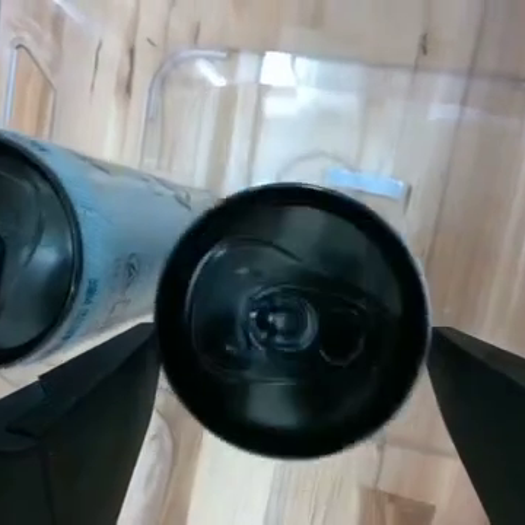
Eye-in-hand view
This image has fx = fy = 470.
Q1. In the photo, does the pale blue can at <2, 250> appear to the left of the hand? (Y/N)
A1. Y.

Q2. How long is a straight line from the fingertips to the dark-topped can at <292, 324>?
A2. 1 centimeter.

